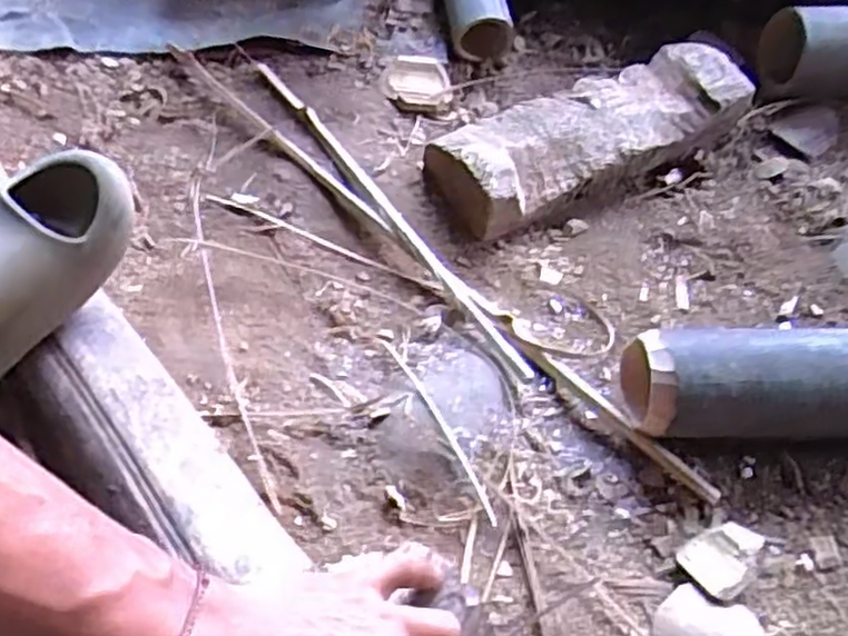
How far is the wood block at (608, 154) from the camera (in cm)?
69.4
